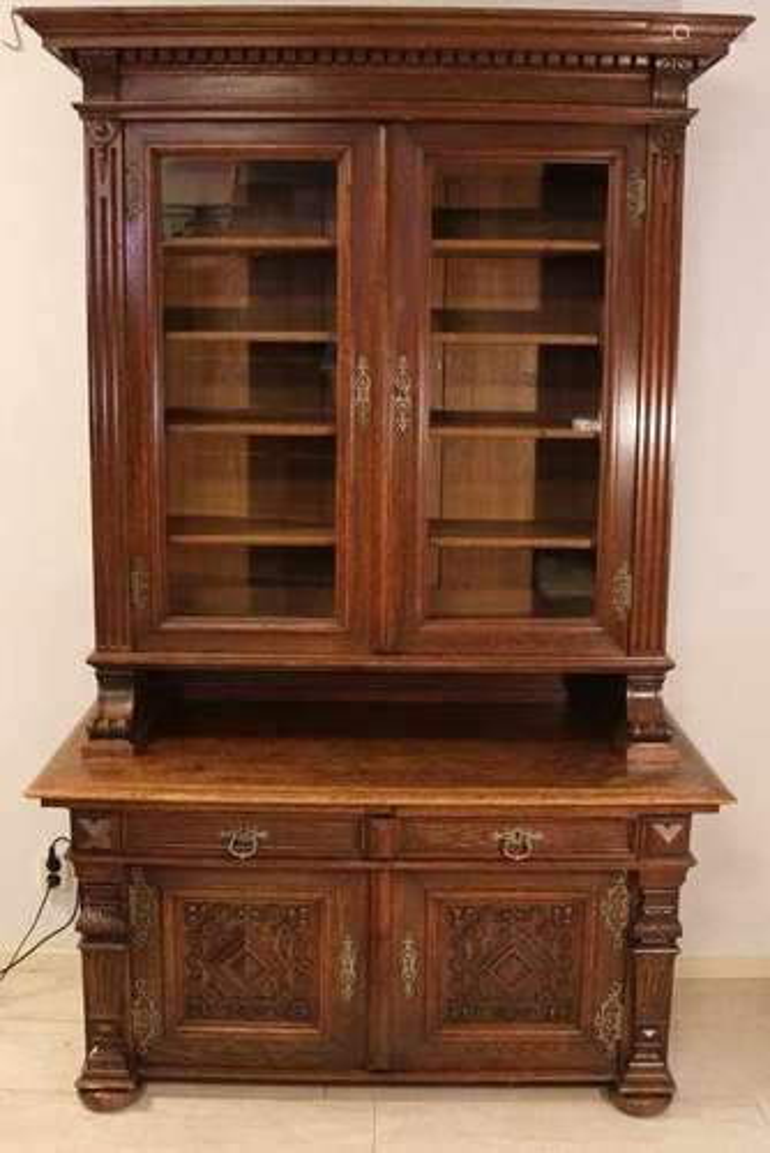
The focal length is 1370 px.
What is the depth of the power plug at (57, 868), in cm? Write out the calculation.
Opposite edges: (53, 845), (59, 898)
True size ≈ 12.7 cm
Size in pixels = sqrt((59 - 53)^2 + (898 - 845)^2) = 53 px
Distance = focal length * true size / size in pixels = 1370 * 12.7 / 53 = 328.3 cm
